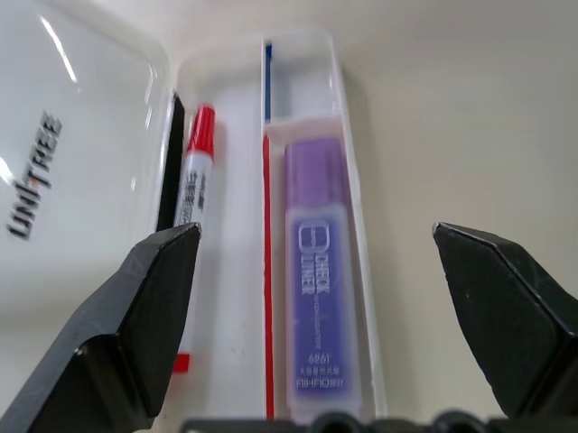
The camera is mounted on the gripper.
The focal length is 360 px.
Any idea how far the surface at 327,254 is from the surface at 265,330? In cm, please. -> Looks like 3.8 centimeters.
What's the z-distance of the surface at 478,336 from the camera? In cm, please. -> Approximately 8.1 centimeters.
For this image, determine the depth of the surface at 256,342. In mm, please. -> About 139 millimeters.
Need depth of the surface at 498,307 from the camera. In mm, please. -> Looks like 75 millimeters.
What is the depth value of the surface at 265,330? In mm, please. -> 137 millimeters.
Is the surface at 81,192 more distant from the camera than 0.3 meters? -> No.
